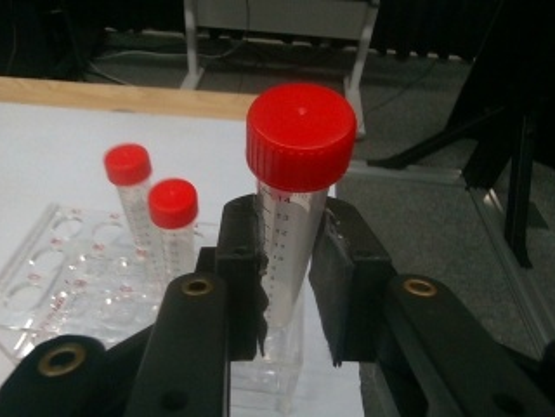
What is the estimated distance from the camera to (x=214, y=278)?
0.239 ft

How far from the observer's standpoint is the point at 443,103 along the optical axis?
5.877 ft

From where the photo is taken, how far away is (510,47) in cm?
108.7

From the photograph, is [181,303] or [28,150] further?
[28,150]

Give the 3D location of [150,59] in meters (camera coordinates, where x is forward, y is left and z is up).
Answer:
(1.879, 0.653, 0.759)

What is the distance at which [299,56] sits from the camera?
6.614 ft

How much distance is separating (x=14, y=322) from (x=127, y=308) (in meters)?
0.051

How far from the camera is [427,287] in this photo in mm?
73

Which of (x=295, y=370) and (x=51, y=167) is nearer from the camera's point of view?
(x=295, y=370)

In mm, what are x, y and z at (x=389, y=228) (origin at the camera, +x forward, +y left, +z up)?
(1194, -343, -62)

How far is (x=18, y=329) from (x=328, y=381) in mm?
172

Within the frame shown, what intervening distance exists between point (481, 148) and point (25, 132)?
1316 mm

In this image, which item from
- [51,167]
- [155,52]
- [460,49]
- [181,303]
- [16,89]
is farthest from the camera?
[460,49]

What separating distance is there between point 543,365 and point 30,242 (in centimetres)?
22.3

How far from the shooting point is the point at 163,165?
36.2 cm

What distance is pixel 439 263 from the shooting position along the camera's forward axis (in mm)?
1111

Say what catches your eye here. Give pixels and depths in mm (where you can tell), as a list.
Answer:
- clear test tube (287, 252)
- red cap (300, 134): 56 mm

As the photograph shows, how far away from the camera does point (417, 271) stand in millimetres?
1084
